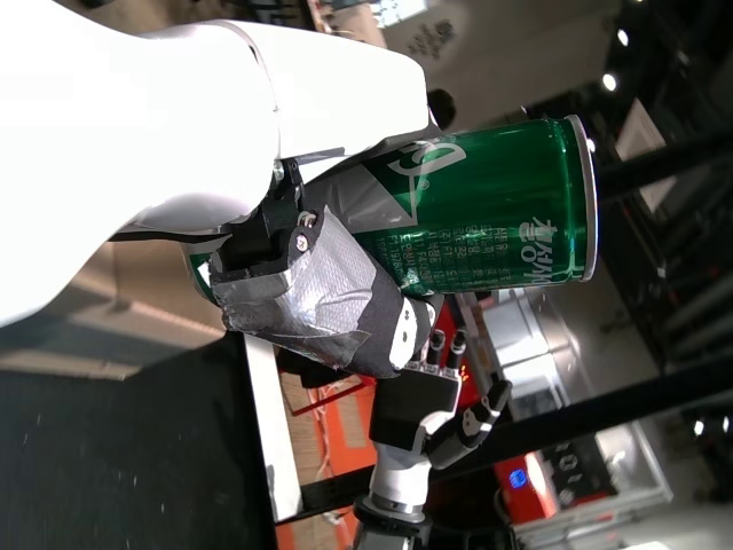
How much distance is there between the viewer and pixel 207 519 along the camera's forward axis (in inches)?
16.20

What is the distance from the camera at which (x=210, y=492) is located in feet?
1.406

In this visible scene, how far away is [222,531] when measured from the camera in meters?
0.426

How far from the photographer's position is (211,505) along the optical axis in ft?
1.391
